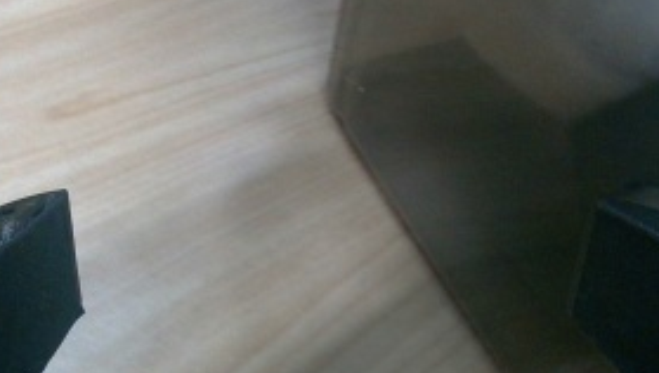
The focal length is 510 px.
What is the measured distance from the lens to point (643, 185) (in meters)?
0.09

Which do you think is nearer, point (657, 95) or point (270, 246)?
point (657, 95)

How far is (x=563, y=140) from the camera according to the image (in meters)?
0.12

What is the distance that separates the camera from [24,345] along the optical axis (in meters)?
0.07

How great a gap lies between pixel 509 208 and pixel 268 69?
0.11 metres

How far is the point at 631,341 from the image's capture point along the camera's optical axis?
0.271 ft

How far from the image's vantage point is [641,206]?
0.09 metres

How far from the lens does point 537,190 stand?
0.399 feet

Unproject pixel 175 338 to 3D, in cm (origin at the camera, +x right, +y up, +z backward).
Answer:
(-4.3, -4.2, -13.7)

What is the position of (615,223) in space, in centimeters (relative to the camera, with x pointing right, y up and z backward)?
(4.4, -0.6, -8.3)

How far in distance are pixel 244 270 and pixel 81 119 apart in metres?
0.08

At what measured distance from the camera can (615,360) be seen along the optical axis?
8.6cm

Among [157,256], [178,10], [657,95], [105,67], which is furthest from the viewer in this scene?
[178,10]

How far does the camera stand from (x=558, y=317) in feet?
0.38

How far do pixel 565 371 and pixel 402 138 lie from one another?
0.07m

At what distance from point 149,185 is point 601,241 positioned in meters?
0.13

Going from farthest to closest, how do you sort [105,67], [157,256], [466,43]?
[105,67]
[157,256]
[466,43]

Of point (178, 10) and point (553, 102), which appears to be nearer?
point (553, 102)

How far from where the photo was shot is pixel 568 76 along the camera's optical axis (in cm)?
11.0

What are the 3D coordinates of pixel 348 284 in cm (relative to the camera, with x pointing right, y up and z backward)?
(0.5, -3.0, -15.9)

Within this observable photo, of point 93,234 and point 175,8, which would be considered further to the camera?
point 175,8

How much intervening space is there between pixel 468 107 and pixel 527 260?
4.1 cm

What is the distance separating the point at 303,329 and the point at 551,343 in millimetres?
65
